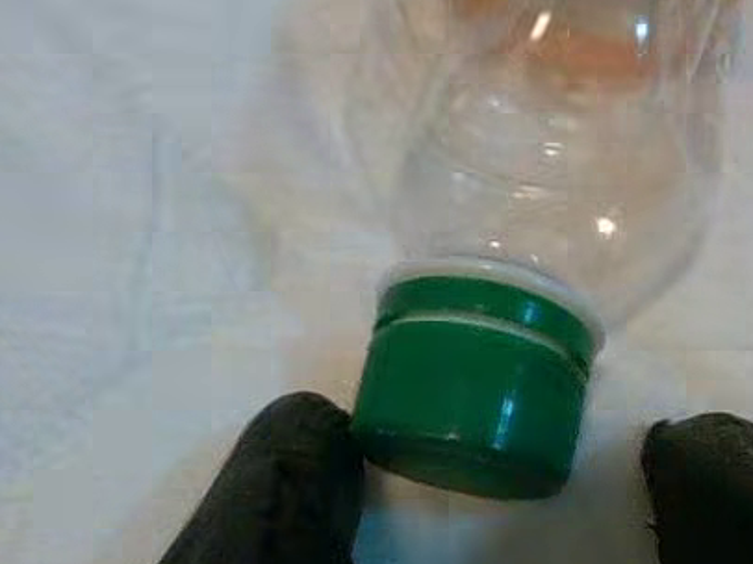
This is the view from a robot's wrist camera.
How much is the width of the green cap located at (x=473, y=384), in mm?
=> Around 30 mm.
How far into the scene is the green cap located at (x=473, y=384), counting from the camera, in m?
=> Around 0.092 m.
